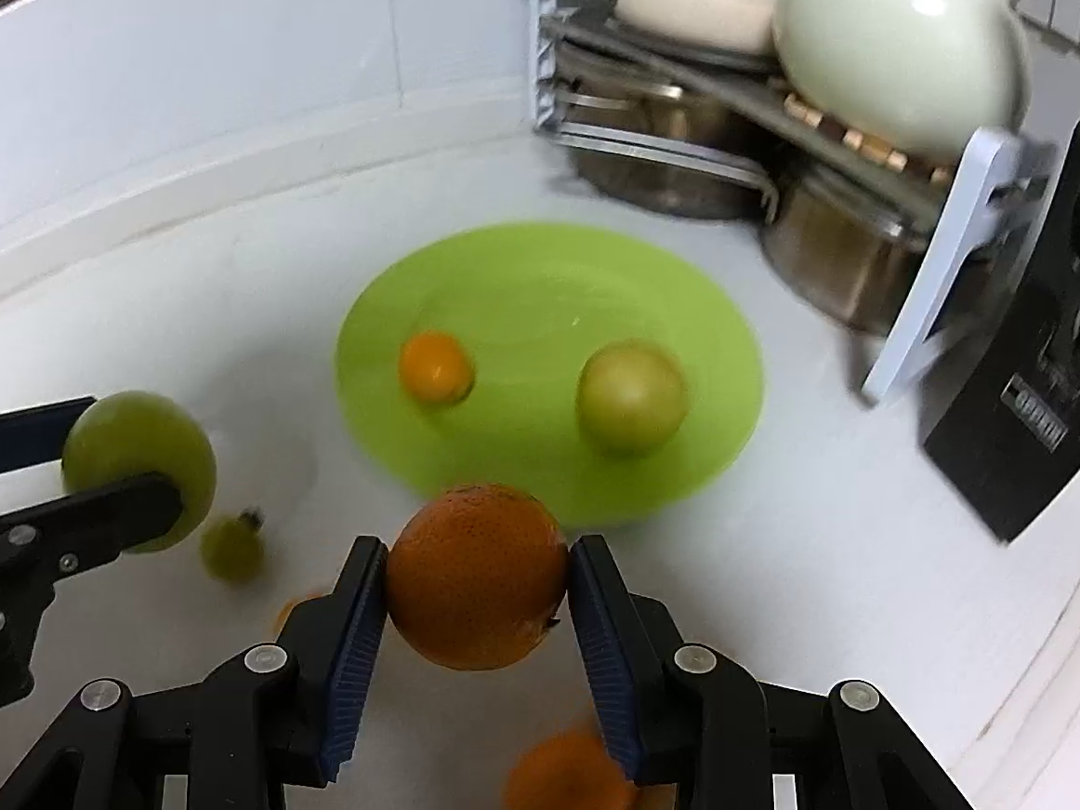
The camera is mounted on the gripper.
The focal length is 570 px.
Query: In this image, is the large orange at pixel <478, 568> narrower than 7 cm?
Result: yep
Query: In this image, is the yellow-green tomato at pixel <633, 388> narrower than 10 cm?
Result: yep
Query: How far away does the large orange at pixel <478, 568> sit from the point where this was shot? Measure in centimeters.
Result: The camera is 10.3 cm from the large orange at pixel <478, 568>.
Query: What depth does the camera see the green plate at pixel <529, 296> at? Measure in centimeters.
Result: 33.8 cm.
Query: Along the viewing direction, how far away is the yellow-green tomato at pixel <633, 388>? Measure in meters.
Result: The camera is 0.229 m from the yellow-green tomato at pixel <633, 388>.
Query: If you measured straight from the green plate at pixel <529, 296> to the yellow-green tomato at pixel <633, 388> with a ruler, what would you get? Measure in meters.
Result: Looks like 0.127 m.
